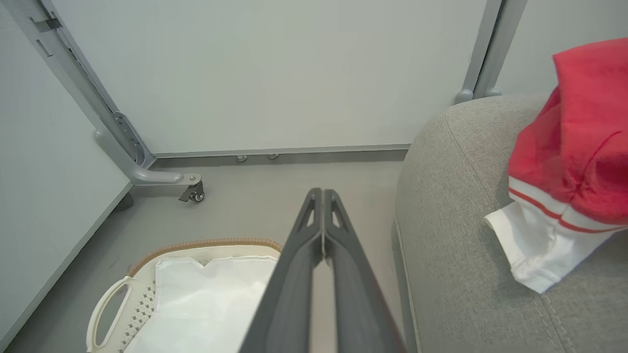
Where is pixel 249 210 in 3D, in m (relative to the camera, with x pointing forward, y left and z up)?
(0.684, 0.179, -0.100)

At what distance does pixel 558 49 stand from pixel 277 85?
640mm

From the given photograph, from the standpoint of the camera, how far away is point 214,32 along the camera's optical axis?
0.54 m

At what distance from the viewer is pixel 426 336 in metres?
0.29

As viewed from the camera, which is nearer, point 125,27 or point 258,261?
point 258,261

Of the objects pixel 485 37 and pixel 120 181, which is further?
pixel 120 181

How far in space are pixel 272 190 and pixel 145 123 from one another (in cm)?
43.6

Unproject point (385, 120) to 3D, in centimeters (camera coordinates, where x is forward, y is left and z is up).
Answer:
(65.7, -19.8, 15.0)

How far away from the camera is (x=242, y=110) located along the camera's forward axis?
2.195 ft

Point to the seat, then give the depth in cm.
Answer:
(451, 205), 26.5 cm

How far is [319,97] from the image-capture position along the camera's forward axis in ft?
2.06

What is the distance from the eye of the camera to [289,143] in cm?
73.3

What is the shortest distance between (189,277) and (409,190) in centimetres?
42.9

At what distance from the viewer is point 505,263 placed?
0.631 ft

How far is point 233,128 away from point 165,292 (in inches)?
17.72

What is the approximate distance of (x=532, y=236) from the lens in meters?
0.17

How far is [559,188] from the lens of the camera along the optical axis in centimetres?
14.2

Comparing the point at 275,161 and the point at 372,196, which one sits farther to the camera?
the point at 275,161
